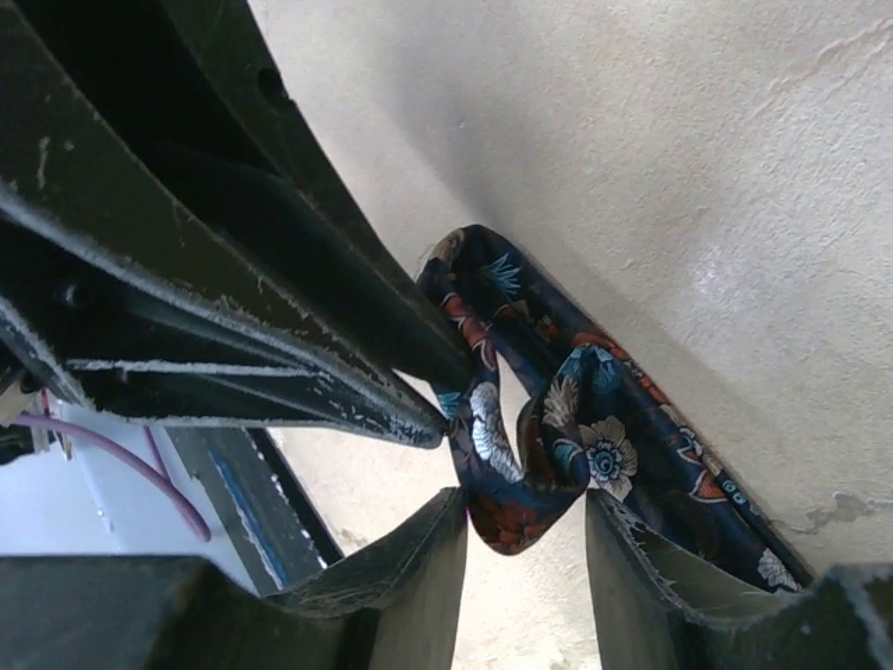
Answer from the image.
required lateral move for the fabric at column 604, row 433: right
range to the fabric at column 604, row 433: 15.9 cm
